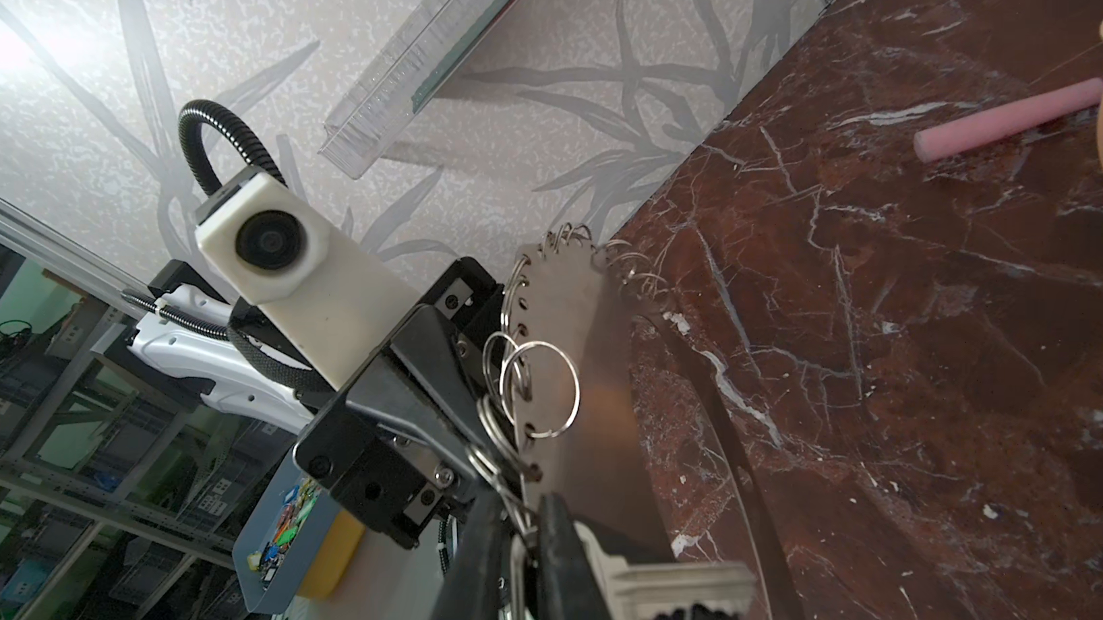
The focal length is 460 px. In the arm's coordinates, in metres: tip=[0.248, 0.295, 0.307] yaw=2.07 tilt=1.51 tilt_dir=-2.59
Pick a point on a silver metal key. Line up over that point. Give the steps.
Silver metal key: at (673, 587)
Spot straight below the gripper: (519, 520)
Offset right in the picture ≈ 0.018 m
Offset up in the picture ≈ -0.010 m
Picture right, in the arm's axes = (cos(yaw), sin(yaw)) = (cos(2.07), sin(2.07)) = (-0.479, 0.878)
Picture up, in the arm's axes = (-sin(yaw), cos(yaw)) = (-0.878, -0.479)
Move = offset right × picture right + offset up × picture up = 0.018 × (-0.479, 0.878) + (-0.010) × (-0.878, -0.479) = (0.000, 0.021) m
Target = tip + move = (0.248, 0.295) + (0.000, 0.021) = (0.248, 0.316) m
Distance to move = √(0.000² + 0.021²) = 0.021 m
Already lined up (within 0.02 m)? 0.021 ≥ 0.02, so no
